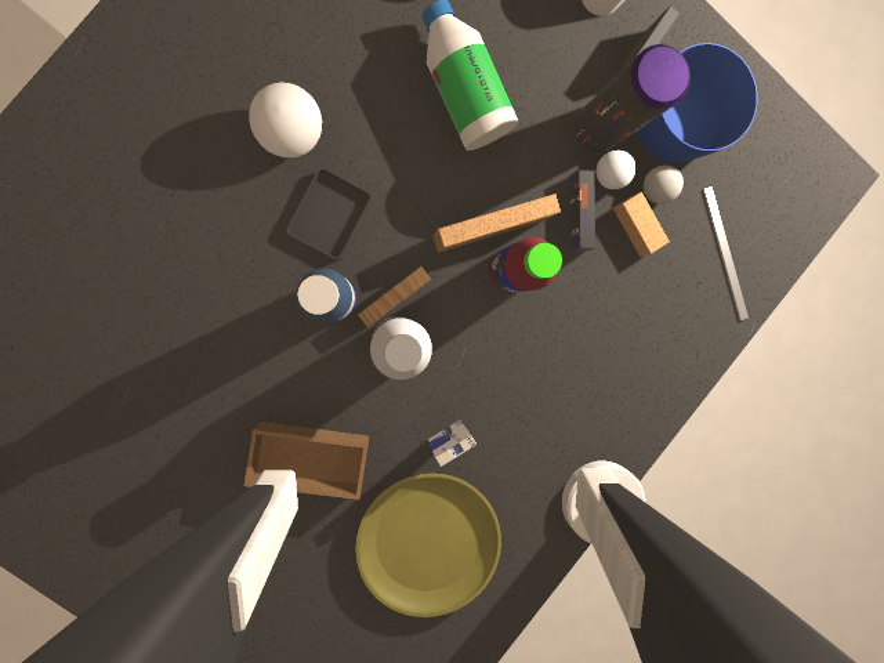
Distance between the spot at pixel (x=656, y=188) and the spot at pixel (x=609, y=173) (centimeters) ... 5.4
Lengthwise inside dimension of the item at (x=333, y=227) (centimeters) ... 7.3
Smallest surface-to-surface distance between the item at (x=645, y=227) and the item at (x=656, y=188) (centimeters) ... 0.7
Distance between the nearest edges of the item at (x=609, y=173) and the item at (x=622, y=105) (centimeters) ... 0.5
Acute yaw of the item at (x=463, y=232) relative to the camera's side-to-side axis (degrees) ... 17
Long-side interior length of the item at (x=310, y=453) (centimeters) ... 10.4
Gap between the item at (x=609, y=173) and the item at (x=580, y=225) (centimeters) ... 0.6
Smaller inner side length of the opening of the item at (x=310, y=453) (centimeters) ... 4.8
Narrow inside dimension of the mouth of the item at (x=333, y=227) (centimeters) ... 5.7
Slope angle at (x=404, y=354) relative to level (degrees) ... 0
